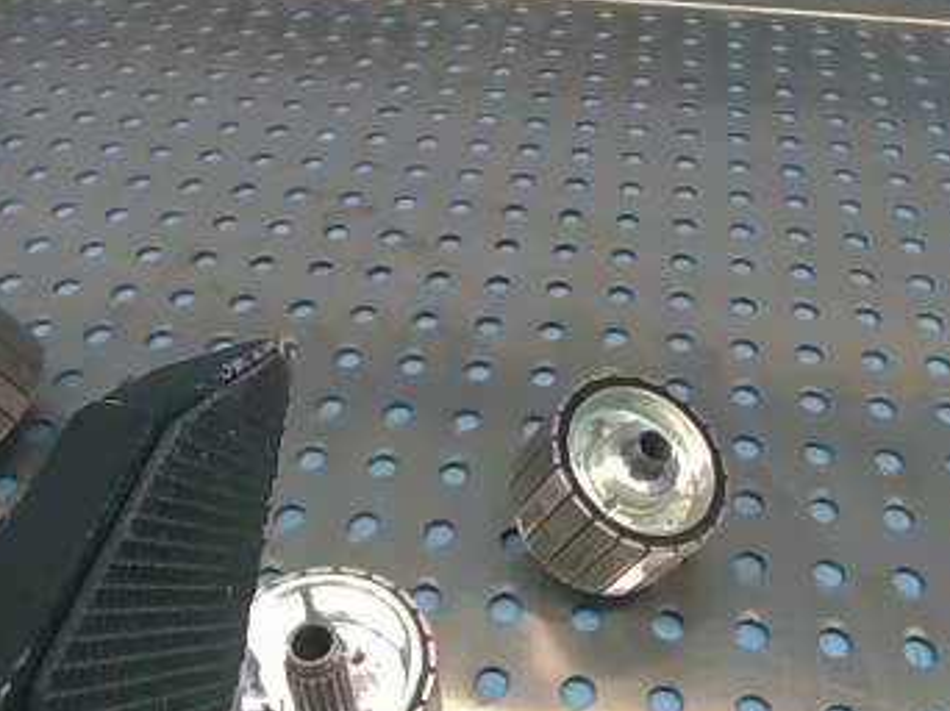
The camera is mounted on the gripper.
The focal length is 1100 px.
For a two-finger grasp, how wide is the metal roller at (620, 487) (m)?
0.035 m
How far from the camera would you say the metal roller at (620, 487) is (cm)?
20.1 cm
